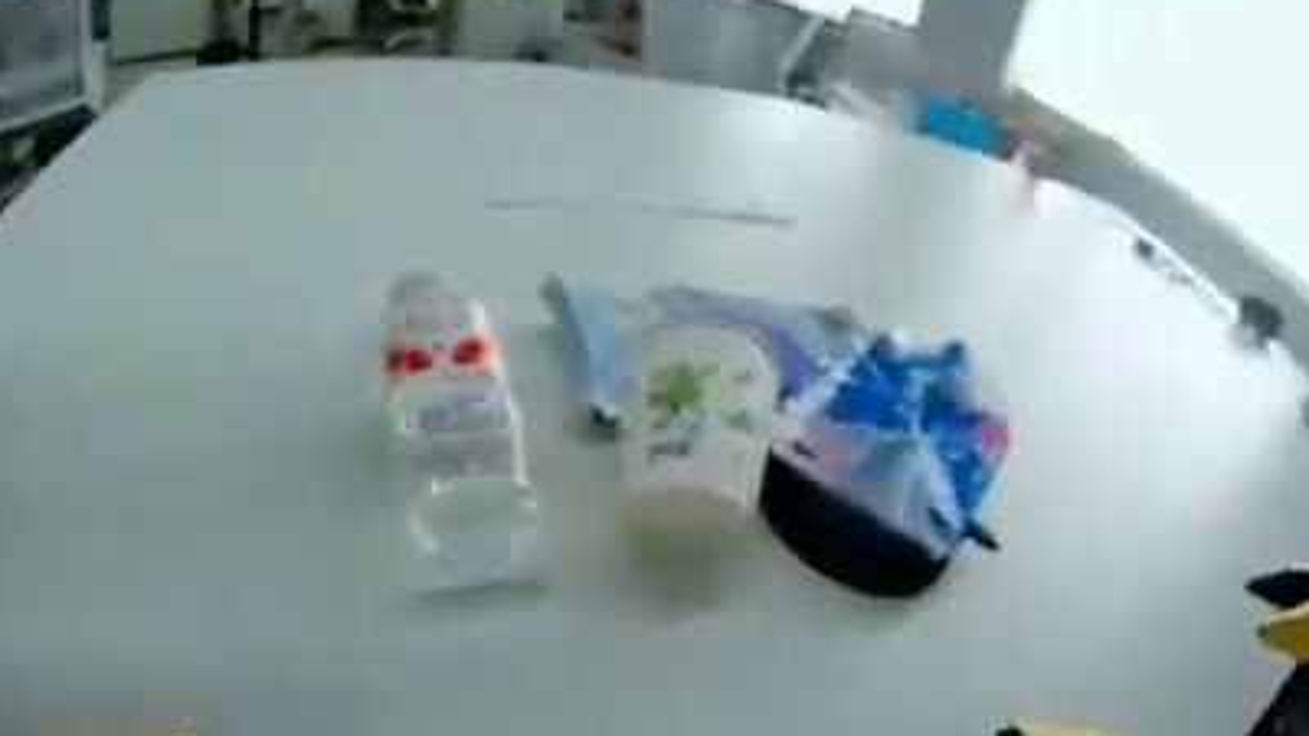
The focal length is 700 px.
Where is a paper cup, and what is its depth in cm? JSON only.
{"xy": [695, 426], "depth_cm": 25.6}
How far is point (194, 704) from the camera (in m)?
0.198
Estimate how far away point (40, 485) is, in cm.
24.9
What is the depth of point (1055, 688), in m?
0.257
